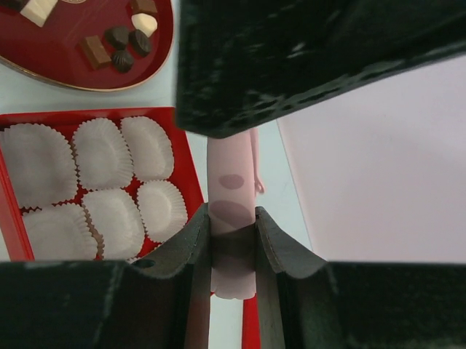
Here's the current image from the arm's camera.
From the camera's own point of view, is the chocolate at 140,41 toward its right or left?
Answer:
Left.
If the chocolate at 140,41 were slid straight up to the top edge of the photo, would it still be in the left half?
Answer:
Yes.
